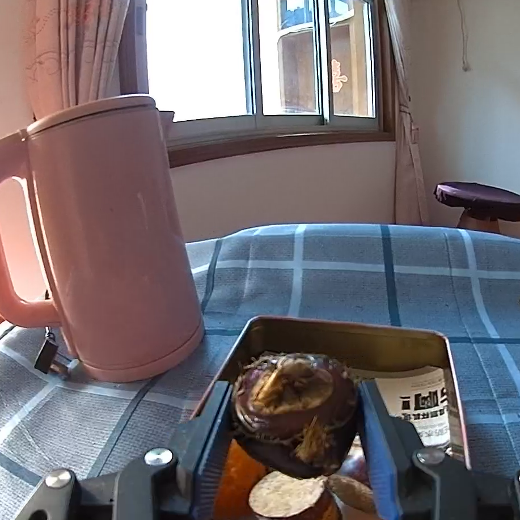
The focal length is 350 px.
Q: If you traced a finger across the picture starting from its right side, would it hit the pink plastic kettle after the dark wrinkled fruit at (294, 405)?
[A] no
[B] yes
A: [B] yes
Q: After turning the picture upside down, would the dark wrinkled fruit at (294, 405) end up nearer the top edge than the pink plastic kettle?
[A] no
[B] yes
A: [B] yes
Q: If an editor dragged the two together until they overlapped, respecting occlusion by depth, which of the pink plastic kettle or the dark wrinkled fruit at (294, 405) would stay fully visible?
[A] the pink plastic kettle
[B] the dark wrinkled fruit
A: [B] the dark wrinkled fruit
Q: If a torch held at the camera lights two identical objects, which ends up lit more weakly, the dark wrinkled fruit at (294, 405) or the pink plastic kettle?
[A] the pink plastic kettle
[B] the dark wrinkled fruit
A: [A] the pink plastic kettle
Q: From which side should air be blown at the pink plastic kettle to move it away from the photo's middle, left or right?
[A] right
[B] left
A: [A] right
